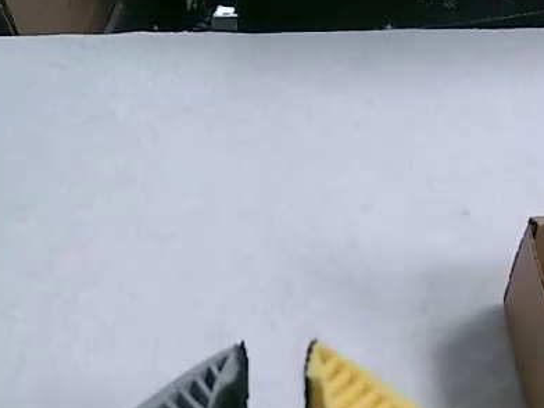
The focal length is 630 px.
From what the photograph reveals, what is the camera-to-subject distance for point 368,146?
0.361 m

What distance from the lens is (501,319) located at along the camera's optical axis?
268mm

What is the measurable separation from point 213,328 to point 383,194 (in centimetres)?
11.8

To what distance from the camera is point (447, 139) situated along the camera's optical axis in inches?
14.20

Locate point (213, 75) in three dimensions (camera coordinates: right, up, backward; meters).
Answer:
(-0.039, 0.085, -0.425)

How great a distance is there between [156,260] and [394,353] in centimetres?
12.4

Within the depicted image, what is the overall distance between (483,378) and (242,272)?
0.389ft

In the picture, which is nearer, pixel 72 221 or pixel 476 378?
pixel 476 378

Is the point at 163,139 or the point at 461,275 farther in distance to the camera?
the point at 163,139

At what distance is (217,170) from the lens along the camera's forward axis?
0.355m

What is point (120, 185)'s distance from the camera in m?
0.352

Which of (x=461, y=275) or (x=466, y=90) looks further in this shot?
(x=466, y=90)

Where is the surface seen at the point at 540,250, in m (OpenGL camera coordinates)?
(0.105, -0.018, -0.241)

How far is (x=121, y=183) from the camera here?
1.157 ft

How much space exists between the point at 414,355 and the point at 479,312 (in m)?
0.038

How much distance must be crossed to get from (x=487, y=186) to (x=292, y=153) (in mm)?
110

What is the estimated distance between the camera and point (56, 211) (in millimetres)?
339

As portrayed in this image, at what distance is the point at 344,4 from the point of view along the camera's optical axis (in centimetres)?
69.2

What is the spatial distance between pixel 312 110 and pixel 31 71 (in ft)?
0.649

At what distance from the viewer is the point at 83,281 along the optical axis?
30.3 centimetres

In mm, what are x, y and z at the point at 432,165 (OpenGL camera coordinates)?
(89, 21, -345)
